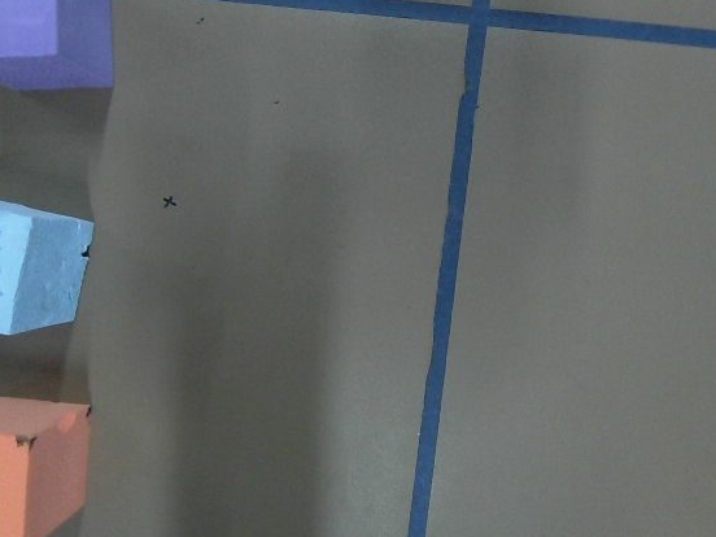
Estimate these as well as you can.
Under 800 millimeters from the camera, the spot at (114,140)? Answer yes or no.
Yes.

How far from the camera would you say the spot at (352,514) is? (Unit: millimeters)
About 350 millimeters.

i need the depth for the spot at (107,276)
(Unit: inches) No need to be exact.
Its depth is about 14 inches.

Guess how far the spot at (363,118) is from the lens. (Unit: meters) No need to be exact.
Approximately 0.34 meters.

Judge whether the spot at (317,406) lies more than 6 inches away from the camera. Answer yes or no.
Yes.

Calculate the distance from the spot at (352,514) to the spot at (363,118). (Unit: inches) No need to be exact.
Around 9 inches.

